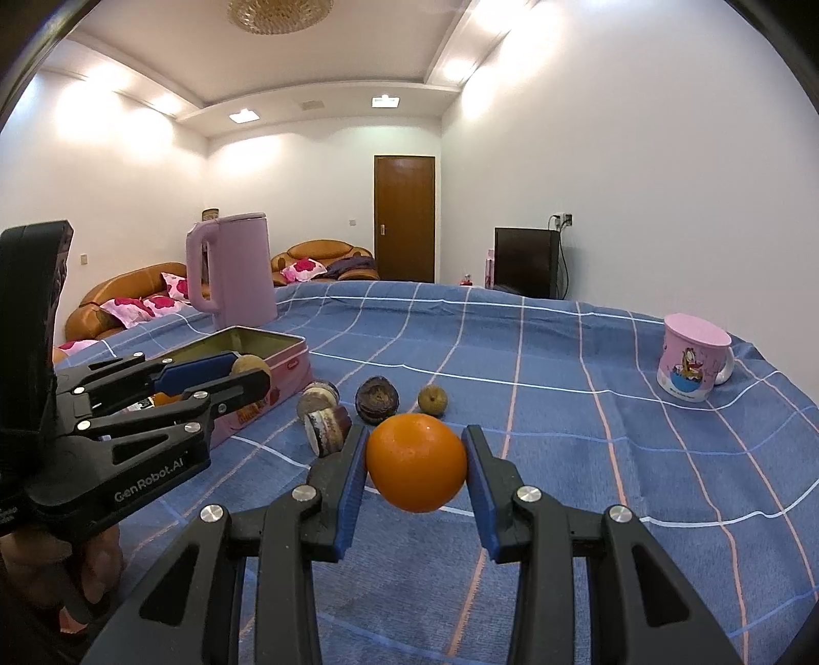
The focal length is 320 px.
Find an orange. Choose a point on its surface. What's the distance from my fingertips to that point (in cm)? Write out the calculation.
Where the fingertips would meet: pixel (415, 438), depth ≈ 12.9 cm
Orange: pixel (416, 458), depth ≈ 9.7 cm
Ahead = object depth - fingertip depth = 9.7 - 12.9 = -3.2 cm
Right of the fingertips ≈ 0.0 cm
Down from the fingertips ≈ -0.2 cm
Distance = √(ahead² + right² + down²) = √((-3.2)² + 0.0² + (-0.2)²) = 3.2 cm
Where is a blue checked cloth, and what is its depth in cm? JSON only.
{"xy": [558, 384], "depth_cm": 32.3}
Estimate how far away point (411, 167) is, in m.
4.001
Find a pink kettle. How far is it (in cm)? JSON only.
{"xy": [243, 292], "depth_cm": 51.0}
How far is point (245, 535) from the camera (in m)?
0.061
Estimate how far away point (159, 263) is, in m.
2.669
